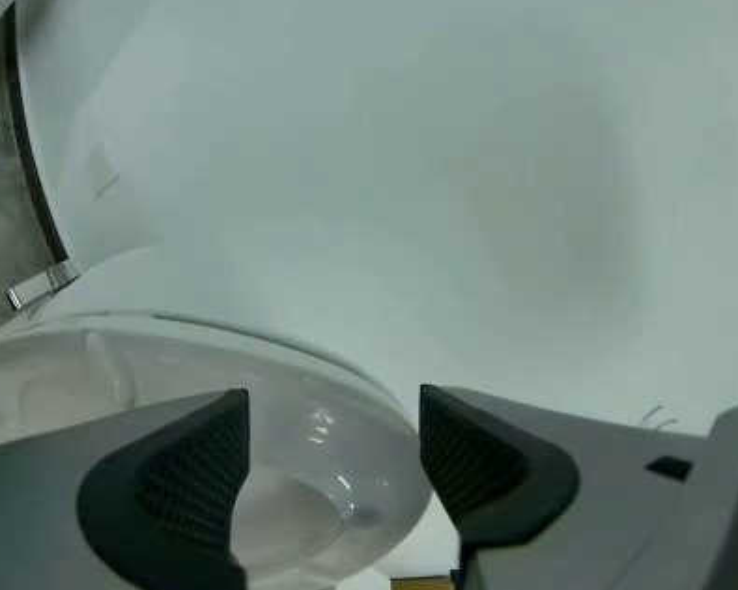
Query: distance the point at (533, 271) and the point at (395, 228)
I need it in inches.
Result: 8.8
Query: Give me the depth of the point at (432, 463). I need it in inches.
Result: 3.7
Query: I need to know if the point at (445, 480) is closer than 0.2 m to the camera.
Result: Yes
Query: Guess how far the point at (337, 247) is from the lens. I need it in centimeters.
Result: 41.6
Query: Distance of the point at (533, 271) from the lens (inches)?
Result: 16.1
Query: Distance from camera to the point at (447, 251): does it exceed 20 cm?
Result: Yes
